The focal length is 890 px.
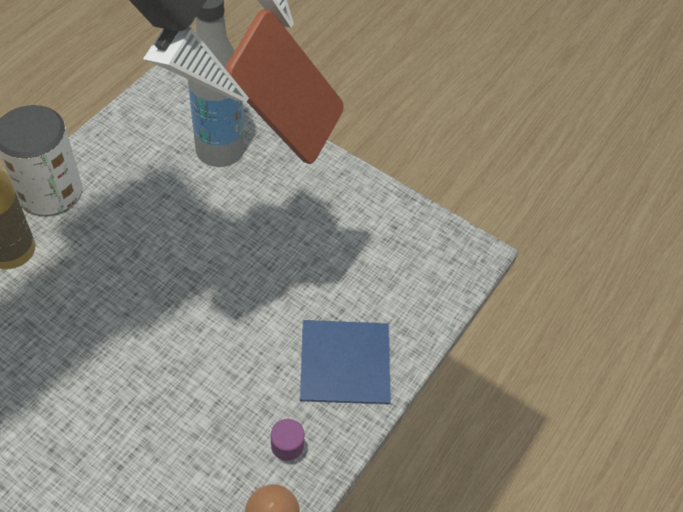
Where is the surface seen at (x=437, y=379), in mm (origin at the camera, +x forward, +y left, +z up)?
(1603, -174, -223)

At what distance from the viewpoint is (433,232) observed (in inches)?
40.64

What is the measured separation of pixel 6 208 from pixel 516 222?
1151 mm

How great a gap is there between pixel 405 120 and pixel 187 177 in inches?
38.20

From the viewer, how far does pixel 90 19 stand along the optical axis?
6.744ft

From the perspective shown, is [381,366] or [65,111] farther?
[65,111]

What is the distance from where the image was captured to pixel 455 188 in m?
1.849

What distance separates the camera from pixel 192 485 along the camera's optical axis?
0.849 metres

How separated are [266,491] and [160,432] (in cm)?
13.9

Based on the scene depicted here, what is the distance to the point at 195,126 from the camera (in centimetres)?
102.2

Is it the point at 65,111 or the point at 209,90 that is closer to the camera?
the point at 209,90

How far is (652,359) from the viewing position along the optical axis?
165.4cm

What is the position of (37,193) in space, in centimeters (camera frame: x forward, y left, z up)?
(97.1, 33.4, 6.9)

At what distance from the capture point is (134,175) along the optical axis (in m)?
1.050

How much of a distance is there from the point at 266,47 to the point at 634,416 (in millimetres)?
1148

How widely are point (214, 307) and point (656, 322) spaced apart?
3.445ft

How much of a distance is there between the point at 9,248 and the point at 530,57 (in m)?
1.464

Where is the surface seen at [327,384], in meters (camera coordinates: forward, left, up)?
(0.912, 0.015, -0.132)

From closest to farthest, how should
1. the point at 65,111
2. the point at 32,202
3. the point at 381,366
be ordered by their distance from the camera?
the point at 381,366 < the point at 32,202 < the point at 65,111

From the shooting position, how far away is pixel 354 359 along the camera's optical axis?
930 mm

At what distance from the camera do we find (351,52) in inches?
80.72

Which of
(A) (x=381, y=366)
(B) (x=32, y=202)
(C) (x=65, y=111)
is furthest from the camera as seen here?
(C) (x=65, y=111)
